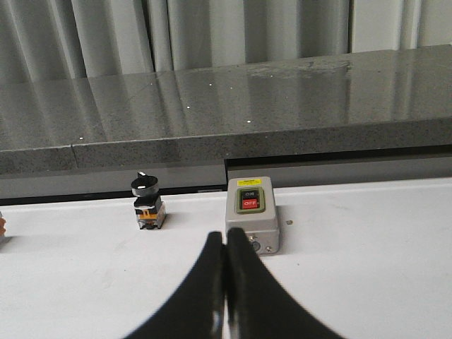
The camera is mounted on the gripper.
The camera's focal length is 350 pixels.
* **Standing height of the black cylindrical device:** 2.7 inches
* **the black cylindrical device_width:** 1.3 inches
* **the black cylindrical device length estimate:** 3.0 inches
